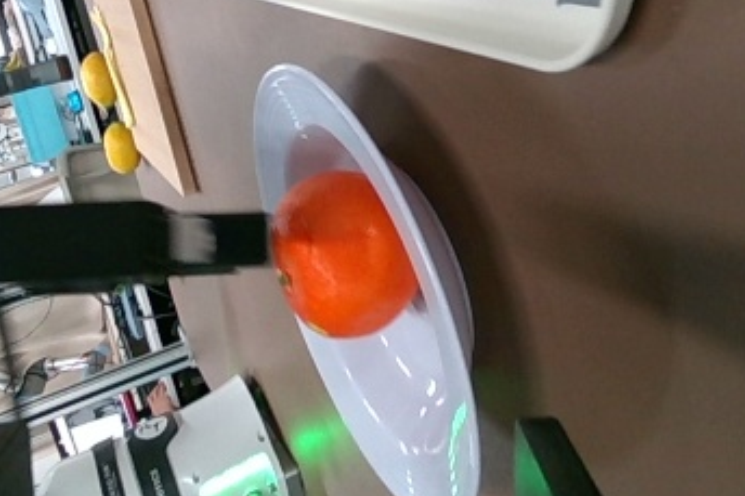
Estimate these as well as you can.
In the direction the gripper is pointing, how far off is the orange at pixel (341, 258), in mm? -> About 189 mm, forward only.
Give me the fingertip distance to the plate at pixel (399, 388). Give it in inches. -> Around 10.5 in to the plate at pixel (399, 388).
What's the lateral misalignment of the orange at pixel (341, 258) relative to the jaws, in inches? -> Roughly 0.7 in right for the orange at pixel (341, 258).
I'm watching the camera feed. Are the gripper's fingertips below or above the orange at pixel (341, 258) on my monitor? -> In the image, the gripper's fingertips are below the orange at pixel (341, 258).
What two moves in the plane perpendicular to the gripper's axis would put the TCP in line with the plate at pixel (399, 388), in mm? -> The sideways and vertical offset from the gripper's axis to the plate at pixel (399, 388) is 48 mm right and 100 mm down.
